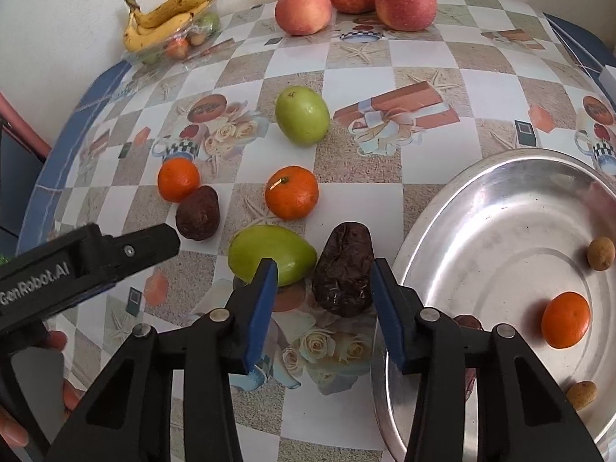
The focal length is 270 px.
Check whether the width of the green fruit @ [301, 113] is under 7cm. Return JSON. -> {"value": true}
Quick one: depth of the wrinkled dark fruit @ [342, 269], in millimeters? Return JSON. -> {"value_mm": 134}
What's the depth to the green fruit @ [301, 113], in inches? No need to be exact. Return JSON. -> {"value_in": 7}
